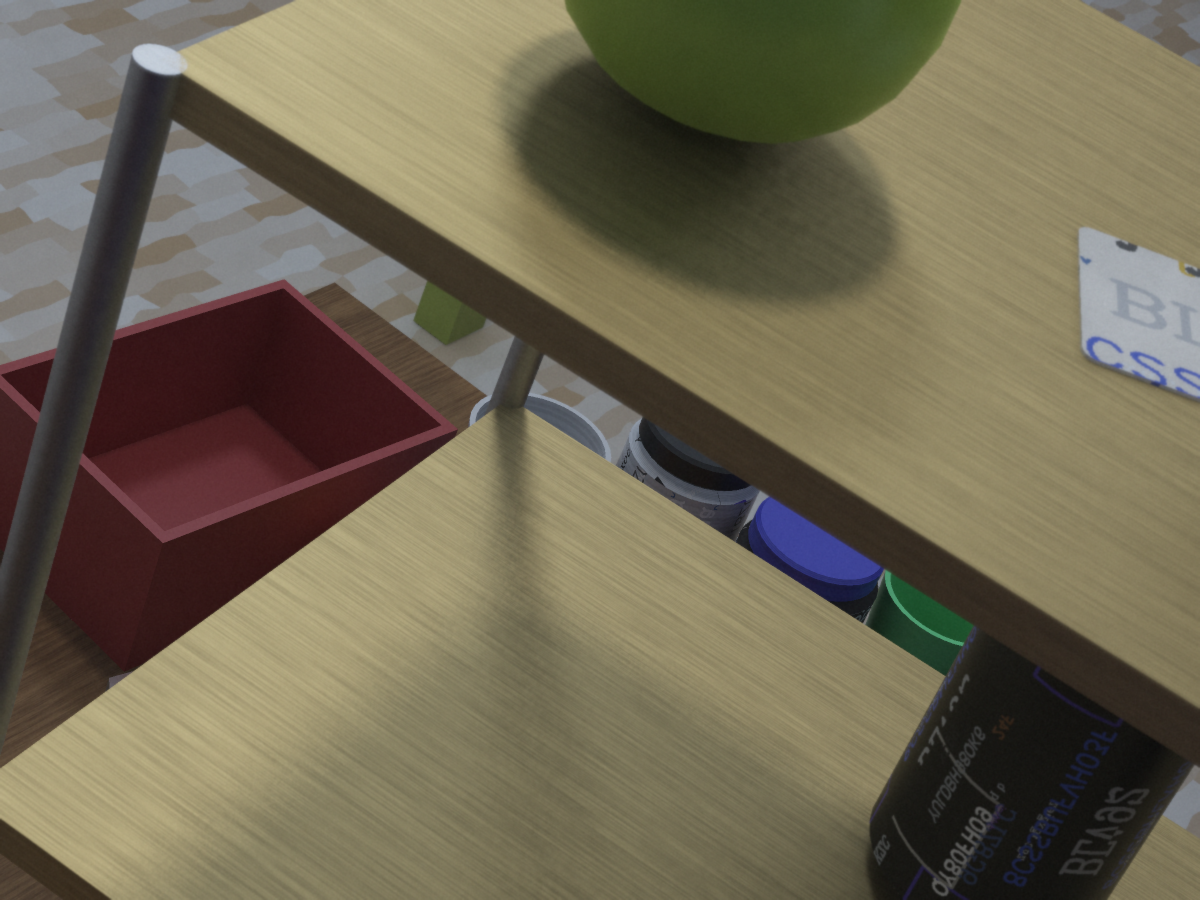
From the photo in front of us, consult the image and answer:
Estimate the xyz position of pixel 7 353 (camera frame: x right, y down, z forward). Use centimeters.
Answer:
(-67.9, -11.1, 296.0)

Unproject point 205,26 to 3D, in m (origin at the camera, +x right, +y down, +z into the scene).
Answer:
(-0.564, -0.606, 3.694)

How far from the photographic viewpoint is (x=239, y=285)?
3218 mm

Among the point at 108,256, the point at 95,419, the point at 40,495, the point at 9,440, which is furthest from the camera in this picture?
the point at 95,419

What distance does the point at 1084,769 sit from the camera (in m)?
0.621

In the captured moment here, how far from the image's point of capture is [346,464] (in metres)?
1.284

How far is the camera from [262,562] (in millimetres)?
1273

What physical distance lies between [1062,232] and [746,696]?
0.211 meters

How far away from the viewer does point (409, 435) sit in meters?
1.354

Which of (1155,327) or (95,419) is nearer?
(1155,327)

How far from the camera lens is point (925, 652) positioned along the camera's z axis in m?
1.298

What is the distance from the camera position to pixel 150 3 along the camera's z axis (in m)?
3.694

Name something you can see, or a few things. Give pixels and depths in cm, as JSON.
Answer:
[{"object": "bin", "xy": [209, 449], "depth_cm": 138.9}]

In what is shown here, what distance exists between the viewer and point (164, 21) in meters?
3.667

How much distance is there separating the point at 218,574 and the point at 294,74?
775 mm

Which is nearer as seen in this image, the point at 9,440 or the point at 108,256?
the point at 108,256

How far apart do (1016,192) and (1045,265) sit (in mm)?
28

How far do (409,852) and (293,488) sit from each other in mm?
641
